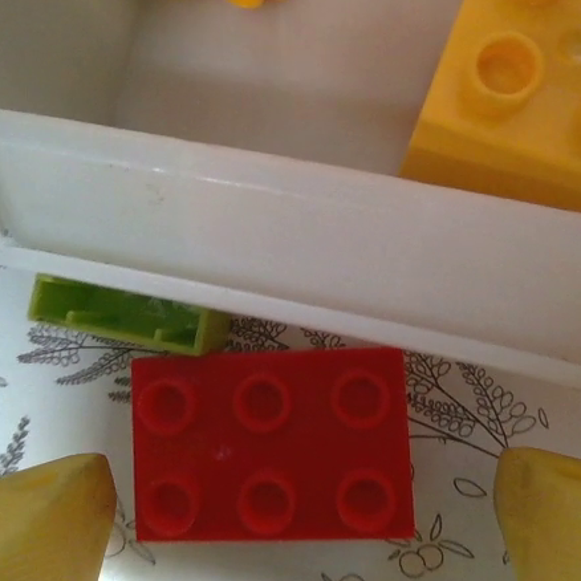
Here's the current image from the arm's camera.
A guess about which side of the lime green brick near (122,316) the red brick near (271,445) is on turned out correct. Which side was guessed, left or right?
Right.
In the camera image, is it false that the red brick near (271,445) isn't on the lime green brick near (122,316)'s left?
No.
